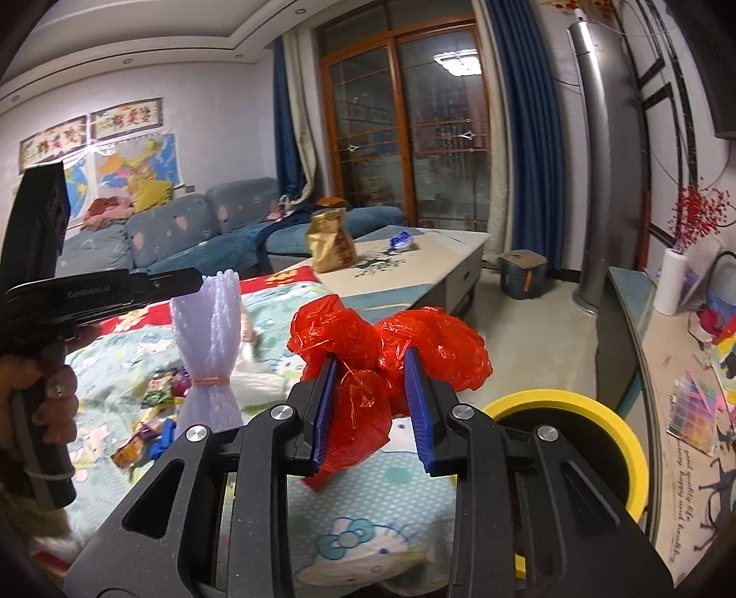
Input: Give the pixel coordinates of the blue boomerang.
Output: The camera can't see the blue boomerang from here.
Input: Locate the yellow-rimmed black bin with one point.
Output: <580, 405>
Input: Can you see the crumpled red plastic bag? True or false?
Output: True
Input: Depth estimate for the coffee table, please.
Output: Approx. 123 centimeters
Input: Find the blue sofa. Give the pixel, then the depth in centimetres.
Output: <184, 235>, 224 centimeters
